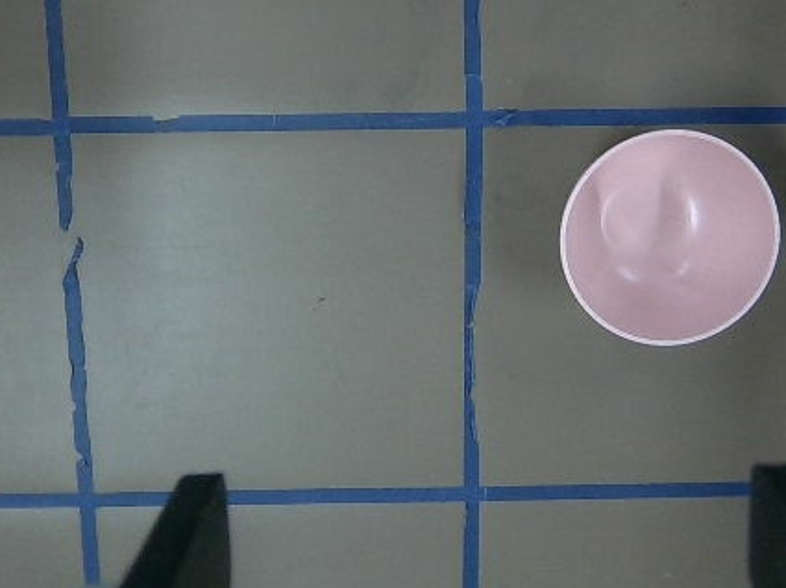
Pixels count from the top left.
[request] Do you need to move left to be aligned with the small deep pink bowl seen at x=668, y=228? (yes/no)
[reply] no
[request] how far forward must the claw go to be level with the small deep pink bowl seen at x=668, y=228
Use a full sentence.
[reply] In the gripper's forward direction, the gap from the tips to the small deep pink bowl seen at x=668, y=228 measures 0.362 m.
